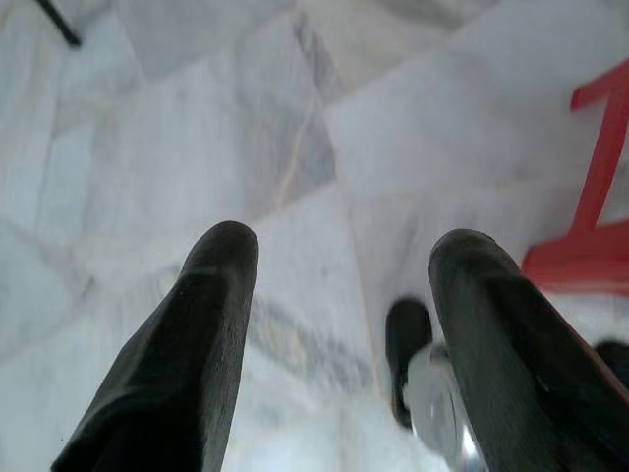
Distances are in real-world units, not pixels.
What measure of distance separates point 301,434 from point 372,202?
1.302ft

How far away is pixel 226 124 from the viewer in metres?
0.730

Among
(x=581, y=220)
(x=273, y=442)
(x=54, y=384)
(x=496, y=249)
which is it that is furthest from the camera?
(x=54, y=384)

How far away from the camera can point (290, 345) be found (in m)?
0.657

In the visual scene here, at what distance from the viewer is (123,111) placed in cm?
79.1

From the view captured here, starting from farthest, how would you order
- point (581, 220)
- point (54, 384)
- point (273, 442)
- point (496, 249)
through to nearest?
point (54, 384) > point (273, 442) > point (581, 220) > point (496, 249)

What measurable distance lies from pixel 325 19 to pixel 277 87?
15.6 centimetres

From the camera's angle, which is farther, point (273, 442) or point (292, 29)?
point (292, 29)

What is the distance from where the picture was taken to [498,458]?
71 millimetres

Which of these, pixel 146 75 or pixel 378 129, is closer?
pixel 378 129

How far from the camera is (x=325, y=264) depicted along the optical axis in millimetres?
665

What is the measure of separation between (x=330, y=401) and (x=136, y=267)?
0.414 meters

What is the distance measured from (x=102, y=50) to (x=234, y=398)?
0.942 m

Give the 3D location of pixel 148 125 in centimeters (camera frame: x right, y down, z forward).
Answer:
(-33.0, -21.6, 77.3)

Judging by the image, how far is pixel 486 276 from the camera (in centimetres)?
7.8

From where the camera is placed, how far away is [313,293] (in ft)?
2.172

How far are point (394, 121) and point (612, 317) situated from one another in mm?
459

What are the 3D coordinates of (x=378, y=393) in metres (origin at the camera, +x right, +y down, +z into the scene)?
(0.097, 0.252, 0.631)

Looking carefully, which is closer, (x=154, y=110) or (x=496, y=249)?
(x=496, y=249)

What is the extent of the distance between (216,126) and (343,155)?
24.5 centimetres

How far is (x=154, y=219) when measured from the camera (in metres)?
0.724

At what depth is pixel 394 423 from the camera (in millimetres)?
624

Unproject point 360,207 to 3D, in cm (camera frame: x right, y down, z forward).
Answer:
(7.1, -4.7, 67.0)
